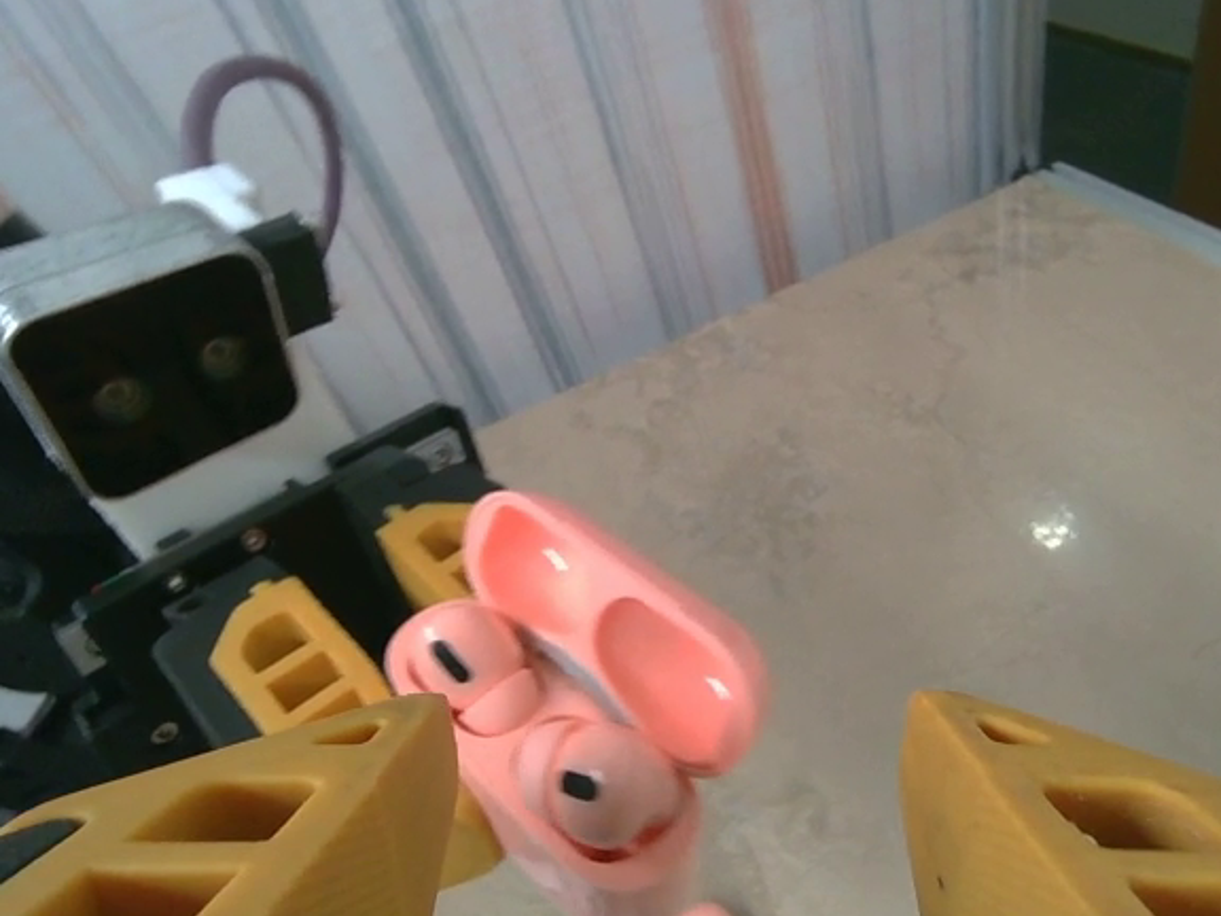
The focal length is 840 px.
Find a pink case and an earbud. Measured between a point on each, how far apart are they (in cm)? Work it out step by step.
Pink case: pixel (628, 637), depth: about 12.1 cm
Earbud: pixel (590, 777), depth: about 10.9 cm
Gap across the image: about 1.6 cm
Depth gap = 12.1 - 10.9 = 1.2 cm
Straight-line distance = sqrt(gap across the image^2 + depth gap^2) = sqrt(1.6^2 + 1.2^2) = 2.0 cm
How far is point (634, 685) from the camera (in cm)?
11.9
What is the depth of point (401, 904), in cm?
7.9
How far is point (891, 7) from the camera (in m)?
0.689
